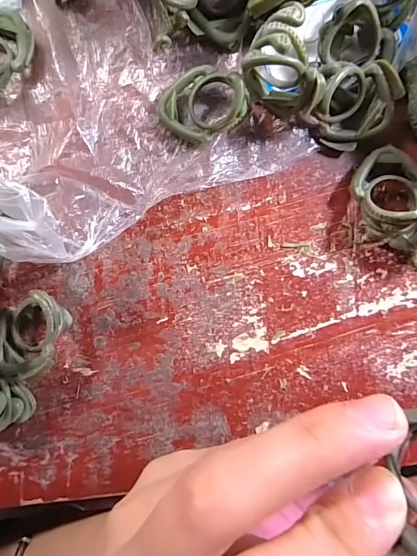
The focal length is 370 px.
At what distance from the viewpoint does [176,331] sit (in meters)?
0.172

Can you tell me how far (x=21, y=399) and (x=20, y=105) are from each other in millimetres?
132

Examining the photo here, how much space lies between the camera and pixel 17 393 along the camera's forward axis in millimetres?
156

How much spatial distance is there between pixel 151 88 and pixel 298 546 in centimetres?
16.5

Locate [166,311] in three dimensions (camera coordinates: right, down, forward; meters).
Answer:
(-0.021, 0.015, 0.170)

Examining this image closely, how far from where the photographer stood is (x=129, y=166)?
0.158 meters

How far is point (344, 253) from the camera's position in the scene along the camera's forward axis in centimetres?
17.8

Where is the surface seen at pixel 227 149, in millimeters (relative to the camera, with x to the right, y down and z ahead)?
(7, -58, 163)

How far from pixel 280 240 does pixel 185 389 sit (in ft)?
0.270

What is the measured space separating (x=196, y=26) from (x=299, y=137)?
65 mm

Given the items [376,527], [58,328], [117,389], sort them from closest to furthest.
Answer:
[376,527]
[58,328]
[117,389]

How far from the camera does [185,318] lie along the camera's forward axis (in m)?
0.172

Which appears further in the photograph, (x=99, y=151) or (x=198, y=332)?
(x=198, y=332)

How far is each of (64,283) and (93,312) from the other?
19mm

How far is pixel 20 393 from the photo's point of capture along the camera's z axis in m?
0.158

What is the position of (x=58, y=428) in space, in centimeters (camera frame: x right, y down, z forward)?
(-7.2, 7.1, 17.1)

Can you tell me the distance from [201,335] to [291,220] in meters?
0.067

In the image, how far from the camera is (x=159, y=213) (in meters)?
0.164

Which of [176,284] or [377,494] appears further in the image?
[176,284]

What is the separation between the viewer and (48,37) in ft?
0.470

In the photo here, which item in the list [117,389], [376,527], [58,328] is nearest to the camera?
[376,527]

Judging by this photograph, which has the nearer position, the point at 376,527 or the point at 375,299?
the point at 376,527

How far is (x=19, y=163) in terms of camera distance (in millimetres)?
153
